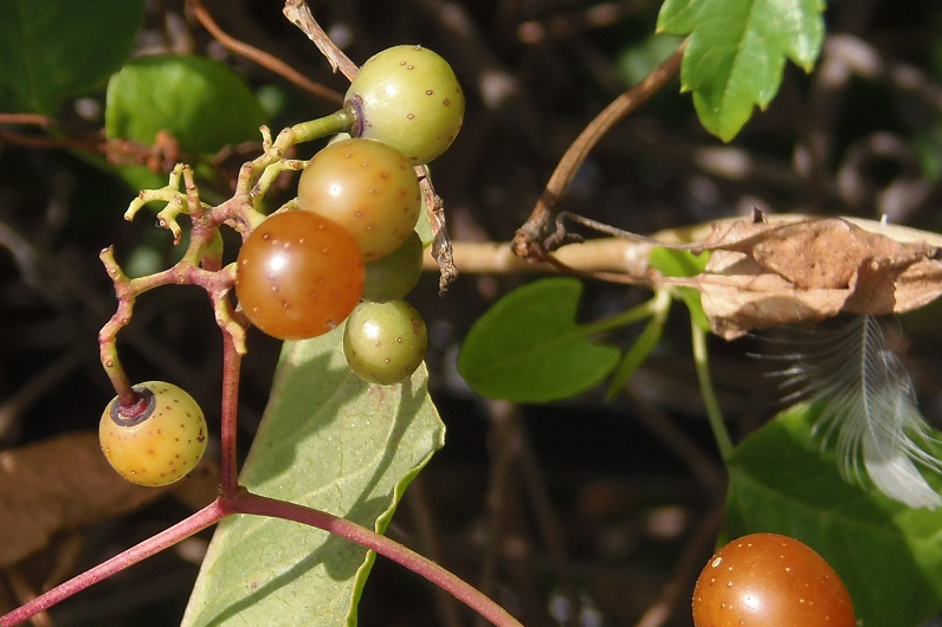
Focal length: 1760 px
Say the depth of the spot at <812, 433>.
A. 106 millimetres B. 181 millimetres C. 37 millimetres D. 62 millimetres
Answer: A.
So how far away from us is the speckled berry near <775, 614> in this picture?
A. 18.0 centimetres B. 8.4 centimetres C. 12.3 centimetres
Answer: B.
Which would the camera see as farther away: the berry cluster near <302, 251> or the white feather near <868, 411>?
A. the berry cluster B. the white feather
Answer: B.
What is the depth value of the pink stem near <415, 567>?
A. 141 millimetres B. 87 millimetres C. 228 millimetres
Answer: B.
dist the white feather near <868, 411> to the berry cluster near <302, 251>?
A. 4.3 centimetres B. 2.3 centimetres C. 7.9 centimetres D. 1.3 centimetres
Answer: A.
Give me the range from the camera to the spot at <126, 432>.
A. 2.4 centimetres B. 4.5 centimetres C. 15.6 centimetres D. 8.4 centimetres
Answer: D.
